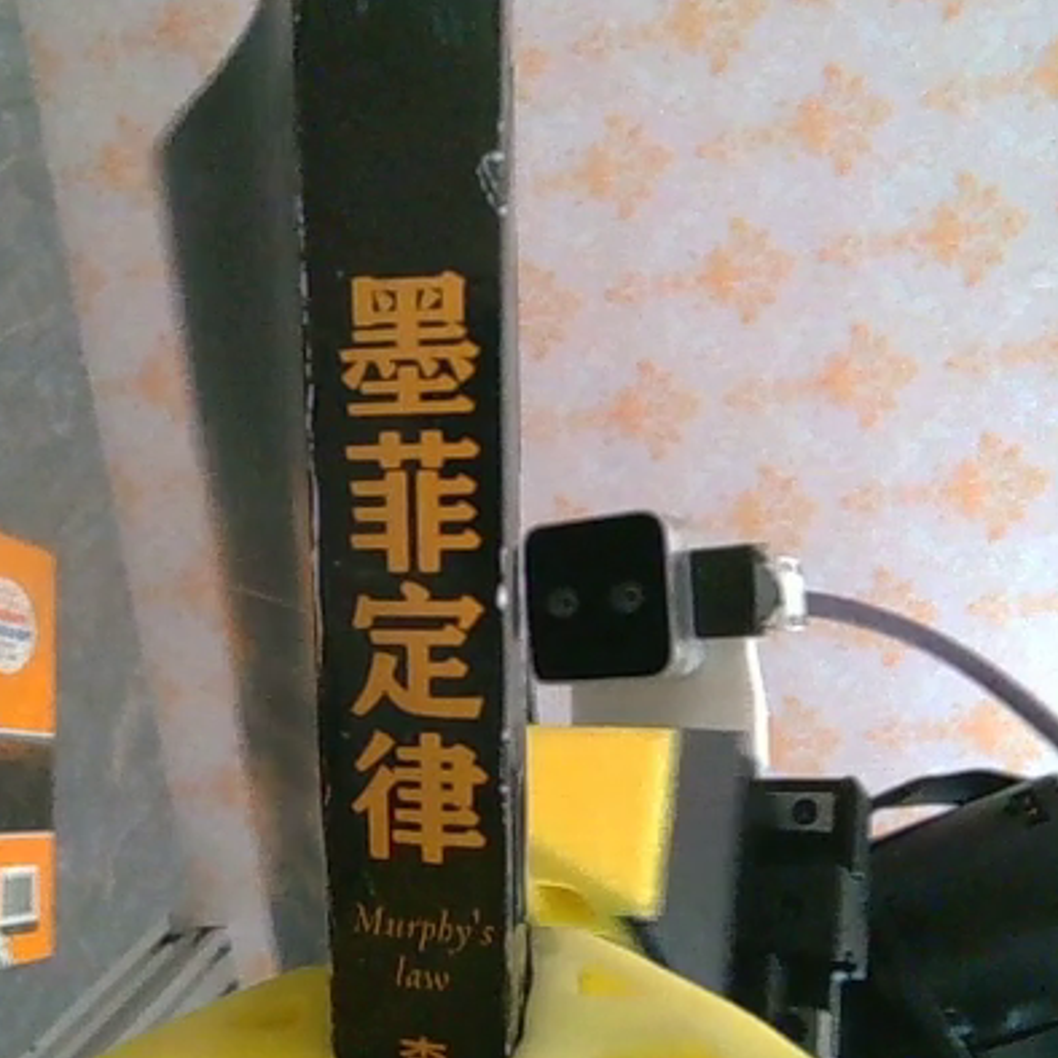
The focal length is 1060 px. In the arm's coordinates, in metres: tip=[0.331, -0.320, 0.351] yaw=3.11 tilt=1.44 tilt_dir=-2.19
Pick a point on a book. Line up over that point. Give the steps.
Book: at (406, 498)
Spot straight below the gripper: left of the image
Gap right in the image ≈ -0.042 m (as if seen from straight overhead; perspective puts the point's pixel right of the landing spot)
Gap up in the image ≈ 0.024 m
Image right, in the arm's axes = (cos(yaw), sin(yaw)) = (cos(3.11), sin(3.11)) = (-1.000, 0.032)
Image up, in the arm's axes = (-sin(yaw), cos(yaw)) = (-0.032, -1.000)
Move = gap right × image right + gap up × image up = -0.042 × (-1.000, 0.032) + 0.024 × (-0.032, -1.000) = (0.041, -0.025) m
Goal = tip + move = (0.331, -0.320) + (0.041, -0.025) = (0.372, -0.345) m
Distance to move = √(0.041² + (-0.025)²) = 0.048 m
Lined up before moving (within 0.02 m)? 0.048 ≥ 0.02, so no
